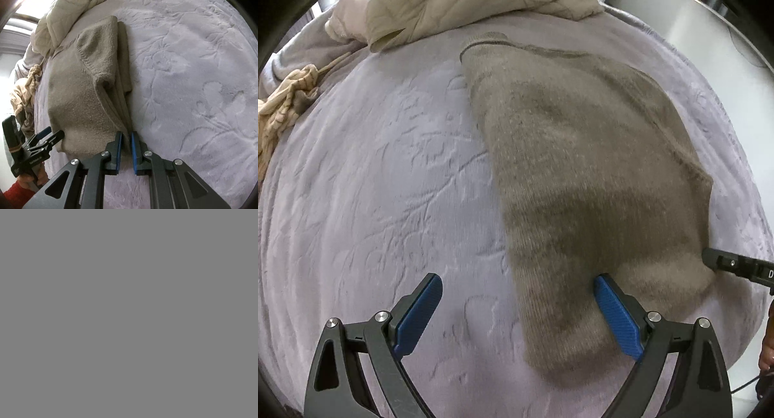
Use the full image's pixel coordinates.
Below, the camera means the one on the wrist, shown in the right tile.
Looking at this photo, what's the depth of the taupe knit sweater at (580, 167) in m? Leave out the unit. -> 0.106
I'd like the distance from the camera to point (366, 226). (Unit: m) Leave out the unit. -> 0.135
Would you say the lilac embossed blanket at (371, 180) lies more than 0.06m from where the camera is? Yes or no? -> yes
How far away from the viewer does point (402, 157) sit in m? Leave out the unit. -> 0.151
What distance separates the taupe knit sweater at (580, 167) from point (599, 82) in m? Leave out the unit. -> 0.117
Estimate how far from the lens point (617, 186) is. (Unit: m) Leave out the unit. -> 0.108
Guess how far point (530, 290) is from the lens. (Unit: m) Leave out the unit. -> 0.095
Determine the distance from point (530, 290) to point (617, 186). (Unit: m) Leave out the unit. -> 0.078
